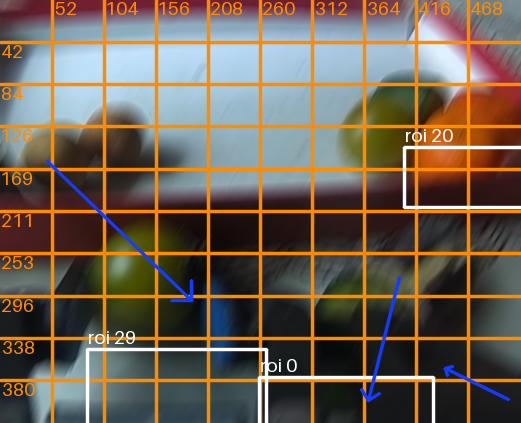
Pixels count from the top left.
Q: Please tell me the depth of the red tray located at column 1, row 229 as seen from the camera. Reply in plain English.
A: Close to 150 millimeters.
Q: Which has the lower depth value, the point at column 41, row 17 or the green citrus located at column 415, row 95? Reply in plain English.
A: The green citrus located at column 415, row 95 is closest.
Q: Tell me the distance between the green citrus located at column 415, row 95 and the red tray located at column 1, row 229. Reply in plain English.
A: It's about 197 millimeters.
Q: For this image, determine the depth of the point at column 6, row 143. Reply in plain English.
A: It's roughly 213 millimeters from the lens.
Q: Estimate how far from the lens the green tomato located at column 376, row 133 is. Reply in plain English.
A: Approximately 212 millimeters.
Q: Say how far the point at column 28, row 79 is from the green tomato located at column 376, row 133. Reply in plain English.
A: The distance is about 193 millimeters.
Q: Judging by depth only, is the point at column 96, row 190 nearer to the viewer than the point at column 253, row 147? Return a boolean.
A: True
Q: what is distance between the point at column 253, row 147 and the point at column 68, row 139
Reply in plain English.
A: About 88 millimeters, straight-line.
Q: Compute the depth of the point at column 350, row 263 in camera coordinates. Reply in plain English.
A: It's roughly 188 millimeters from the lens.
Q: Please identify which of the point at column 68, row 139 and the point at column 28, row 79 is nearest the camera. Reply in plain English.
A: It looks like the point at column 68, row 139 is nearer.
